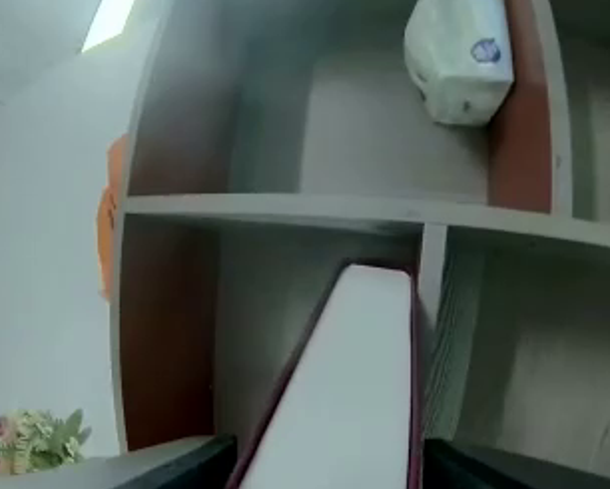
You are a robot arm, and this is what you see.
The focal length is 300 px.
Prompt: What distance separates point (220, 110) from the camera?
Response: Roughly 30.6 cm

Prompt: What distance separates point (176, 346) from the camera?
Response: Roughly 26.4 cm

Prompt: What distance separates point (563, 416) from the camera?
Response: Roughly 19.8 cm

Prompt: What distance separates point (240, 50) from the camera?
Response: Roughly 32.3 cm

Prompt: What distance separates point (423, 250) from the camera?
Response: Roughly 14.3 cm

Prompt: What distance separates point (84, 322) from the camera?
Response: Roughly 40.6 cm

